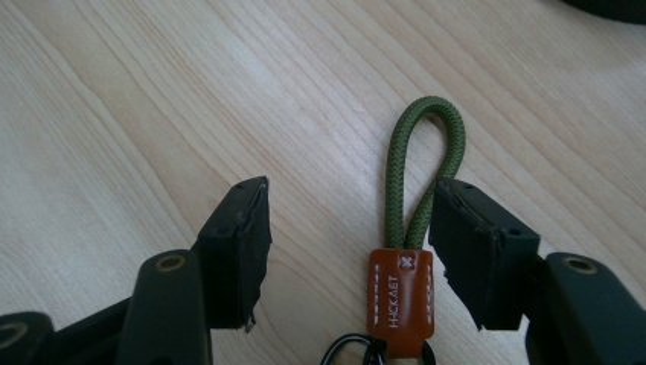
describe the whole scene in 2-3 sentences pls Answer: A green braided cord loop with a brown stitched sleeve lies on a pale wood-grain surface, with a thin black cord at its lower end. Black gripper parts come in from the left and right. Part of a dark rounded object shows in the top right corner.
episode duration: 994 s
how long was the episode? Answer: The episode lasted 994 s.
What's the range from the camera to the key strap seen at (x=415, y=221)? Answer: 5.2 inches from the camera.
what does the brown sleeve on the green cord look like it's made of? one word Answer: Leather
Quick one: the surface at (x=532, y=292) or the surface at (x=75, y=75), which is farther out from the camera? Answer: It would be the surface at (x=75, y=75).
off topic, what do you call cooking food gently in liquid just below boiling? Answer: Simmering
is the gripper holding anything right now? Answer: No, the jaws are open and nothing appears to be gripped between them.
